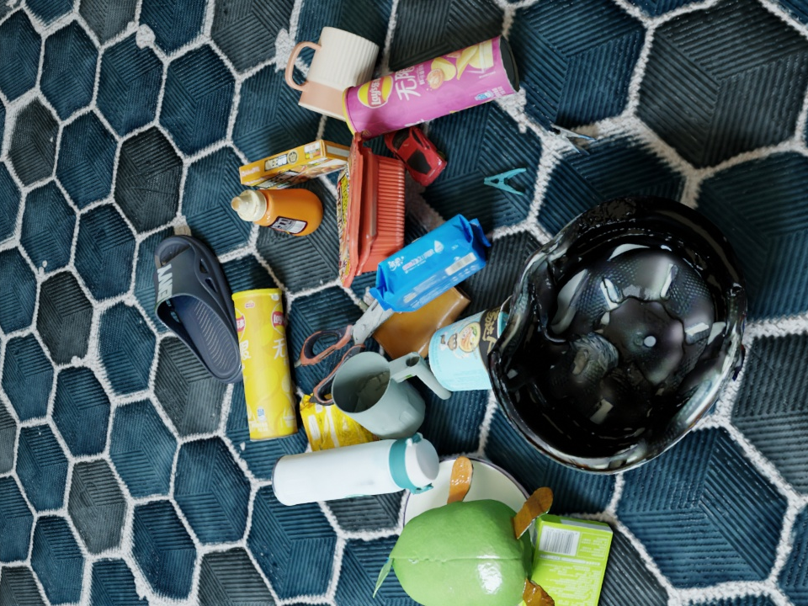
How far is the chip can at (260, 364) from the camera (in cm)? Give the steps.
Opposite edges: (256, 289), (274, 438)
True span across the line of sight: about 21.7 cm
Apparent span = sqrt((274 - 256)^2 + (438 - 289)^2) = 150 px
Focal length: about 770 px
Distance from the camera = focal length * true span / apparent span = 770 * 21.7 / 150 = 111.4 cm
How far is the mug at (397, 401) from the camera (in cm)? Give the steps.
Opposite edges: (345, 360), (418, 429)
True span across the line of sight: about 12.5 cm
Apparent span = sqrt((418 - 345)^2 + (429 - 360)^2) = 100 px
Distance from the camera = focal length * true span / apparent span = 770 * 12.5 / 100 = 96.2 cm
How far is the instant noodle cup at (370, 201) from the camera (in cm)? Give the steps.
Opposite edges: (360, 134), (360, 274)
True span across the line of sight: about 17.6 cm
Apparent span = 274 - 134 = 140 px
Distance from the camera = focal length * true span / apparent span = 770 * 17.6 / 140 = 96.8 cm
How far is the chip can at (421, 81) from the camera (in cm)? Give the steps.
Opposite edges: (344, 116), (514, 61)
True span across the line of sight: about 21.8 cm
Apparent span = sqrt((514 - 344)^2 + (116 - 61)^2) = 179 px
Distance from the camera = focal length * true span / apparent span = 770 * 21.8 / 179 = 93.8 cm
